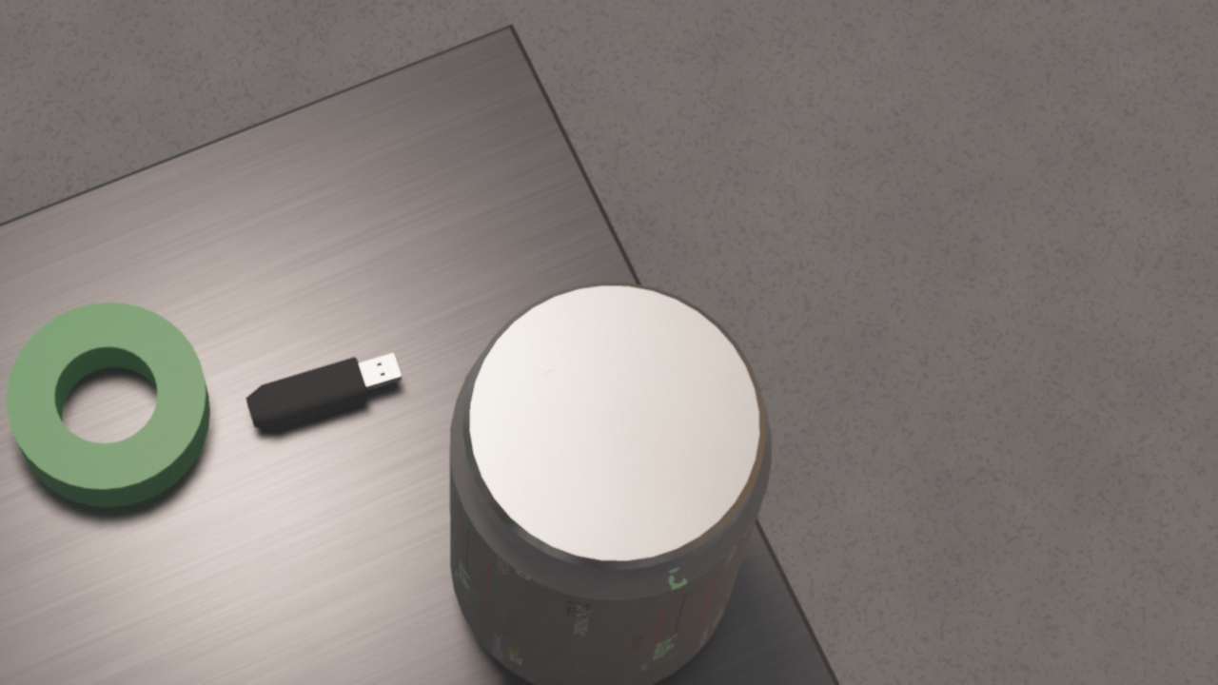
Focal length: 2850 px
What is the distance between the camera and the plug located at (319, 391) (cm)? No need to be exact. Format: JSON

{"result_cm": 90}

How much more distant from the viewpoint is the point at (734, 1) than the jar located at (604, 484) (cm)? No need to be exact. Format: JSON

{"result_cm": 107}

Estimate the distance between the camera and the point at (815, 79). I need it in cm. No need to be exact. Format: JSON

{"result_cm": 182}

Would the point at (1151, 296) be farther from the viewpoint than the point at (417, 517)? Format: JSON

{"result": true}

Of the point at (916, 343) and the point at (635, 521), which is a longer way from the camera? Format: JSON

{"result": "point at (916, 343)"}

From this vantage point, how far off is the point at (80, 326) (cm)? No need to be exact. Format: JSON

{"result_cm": 90}

